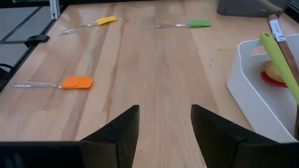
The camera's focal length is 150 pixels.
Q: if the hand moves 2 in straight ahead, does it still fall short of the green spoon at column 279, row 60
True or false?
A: True.
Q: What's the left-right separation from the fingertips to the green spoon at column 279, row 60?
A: 7.1 in to the right.
